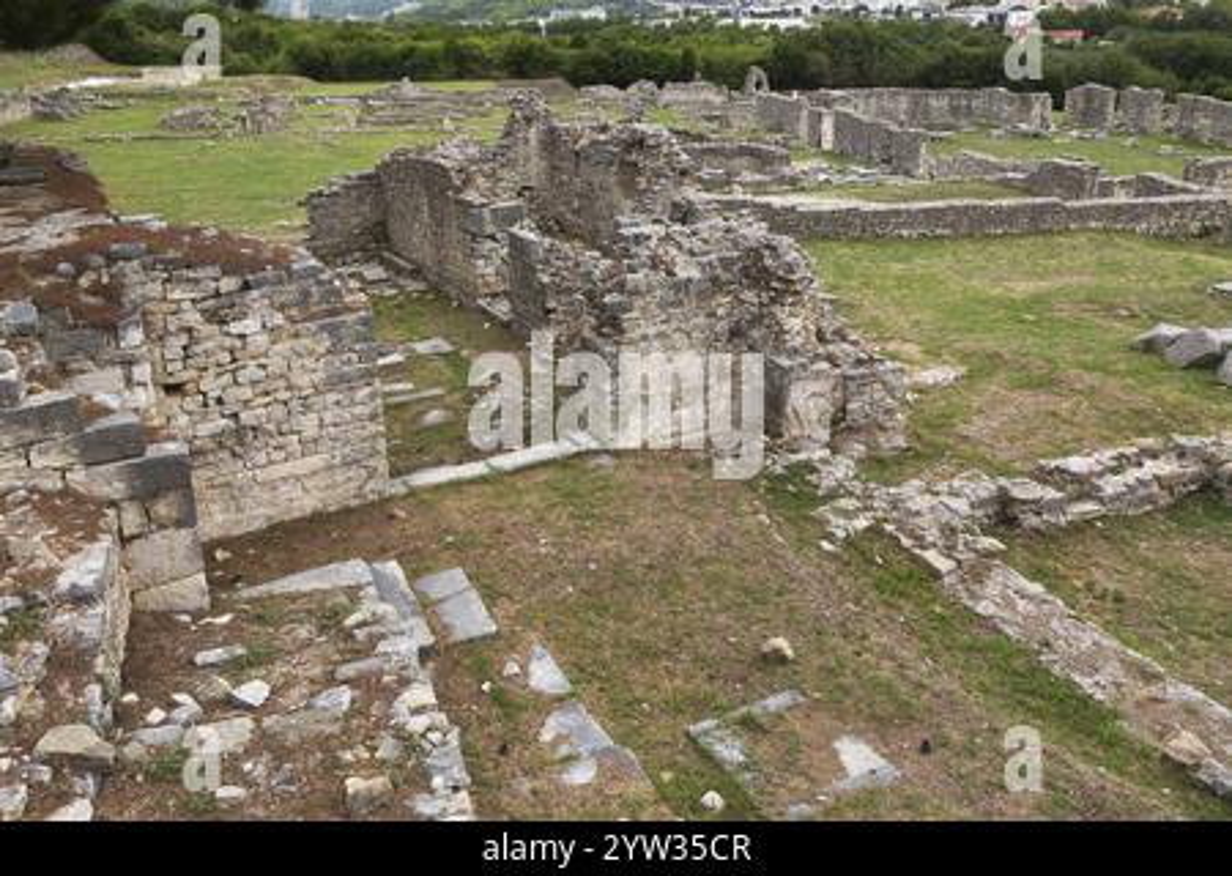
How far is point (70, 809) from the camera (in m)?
5.570
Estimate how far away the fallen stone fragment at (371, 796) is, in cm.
597.3
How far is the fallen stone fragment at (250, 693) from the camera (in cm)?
684.8
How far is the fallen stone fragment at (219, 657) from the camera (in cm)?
734.8
